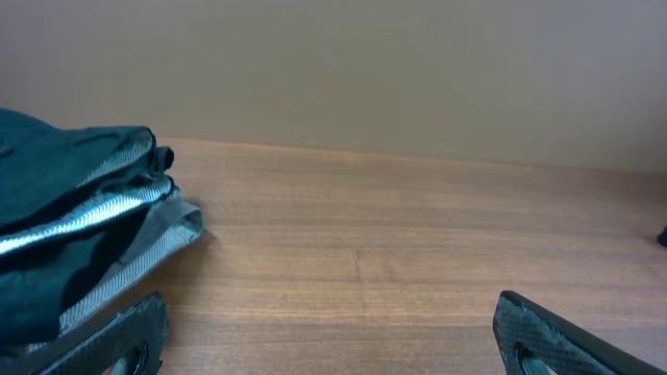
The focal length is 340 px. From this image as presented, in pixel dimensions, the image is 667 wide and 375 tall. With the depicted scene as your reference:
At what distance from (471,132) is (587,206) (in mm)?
224

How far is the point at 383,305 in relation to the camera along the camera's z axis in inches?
12.64

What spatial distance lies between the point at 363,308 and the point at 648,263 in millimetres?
400

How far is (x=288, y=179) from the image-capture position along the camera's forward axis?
0.511 metres

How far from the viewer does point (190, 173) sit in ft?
1.612

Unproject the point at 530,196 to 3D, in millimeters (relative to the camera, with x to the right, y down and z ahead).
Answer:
(328, 13, 560)

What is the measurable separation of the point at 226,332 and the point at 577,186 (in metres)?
0.648

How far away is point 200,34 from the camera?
0.509 metres

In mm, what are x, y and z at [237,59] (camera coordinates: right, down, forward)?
(-154, -203, 533)

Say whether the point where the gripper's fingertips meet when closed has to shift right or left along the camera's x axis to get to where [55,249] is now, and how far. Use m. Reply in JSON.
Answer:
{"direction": "left", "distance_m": 0.158}

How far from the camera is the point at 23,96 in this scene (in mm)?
536

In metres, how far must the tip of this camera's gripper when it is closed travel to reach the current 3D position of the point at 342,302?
0.236

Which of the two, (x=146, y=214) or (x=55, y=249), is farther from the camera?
(x=146, y=214)

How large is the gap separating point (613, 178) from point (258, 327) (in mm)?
749

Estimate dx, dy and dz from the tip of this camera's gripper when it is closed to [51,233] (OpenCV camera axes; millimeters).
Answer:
(-162, -7, 97)

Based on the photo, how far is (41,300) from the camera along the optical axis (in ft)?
0.508

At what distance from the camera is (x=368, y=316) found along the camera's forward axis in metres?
0.308

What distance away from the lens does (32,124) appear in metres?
0.305

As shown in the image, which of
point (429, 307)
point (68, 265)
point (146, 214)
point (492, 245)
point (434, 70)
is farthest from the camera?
point (434, 70)

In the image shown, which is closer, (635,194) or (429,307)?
(429,307)

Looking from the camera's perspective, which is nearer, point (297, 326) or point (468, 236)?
point (297, 326)

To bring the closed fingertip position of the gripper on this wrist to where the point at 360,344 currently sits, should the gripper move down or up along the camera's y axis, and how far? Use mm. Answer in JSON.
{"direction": "down", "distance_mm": 97}

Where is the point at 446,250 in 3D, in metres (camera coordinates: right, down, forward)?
(0.135, 0.075, 0.407)

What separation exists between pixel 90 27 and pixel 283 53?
0.285 metres

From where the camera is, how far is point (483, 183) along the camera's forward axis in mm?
577

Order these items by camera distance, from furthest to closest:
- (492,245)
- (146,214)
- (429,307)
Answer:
1. (492,245)
2. (429,307)
3. (146,214)

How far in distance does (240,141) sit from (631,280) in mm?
594
